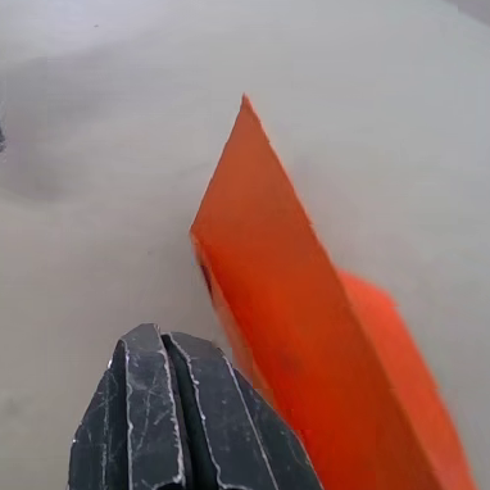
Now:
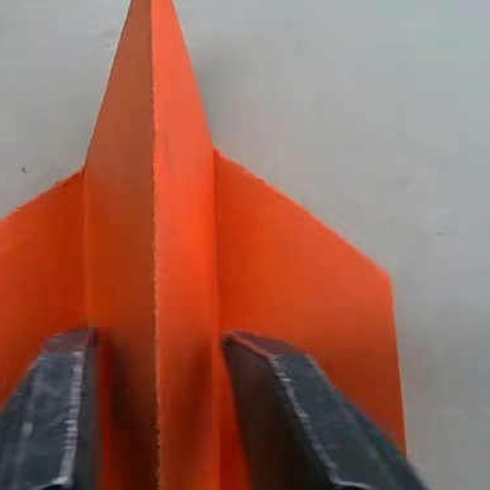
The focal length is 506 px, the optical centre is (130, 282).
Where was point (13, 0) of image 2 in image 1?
[110, 161]
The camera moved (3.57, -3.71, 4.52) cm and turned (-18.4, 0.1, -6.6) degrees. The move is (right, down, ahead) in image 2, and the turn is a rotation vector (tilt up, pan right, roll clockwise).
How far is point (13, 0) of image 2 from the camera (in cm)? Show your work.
Match in image 1: (110, 161)
Lens distortion: small
With the camera's turn undone = (110, 161) rotated by (18.4, -0.1, 6.6) degrees = (133, -34)
Shift in x = 133 - 13 = 120 px
Pixels from centre = 133 - 130 = 3 px
Depth = (focal length * move right - pixels from centre * move ahead) / shift = (506 * 3.57 - 3 * 4.52) / 120 = (1806.42 - 13.56) / 120 = 1792.86 / 120 = 14.9 cm
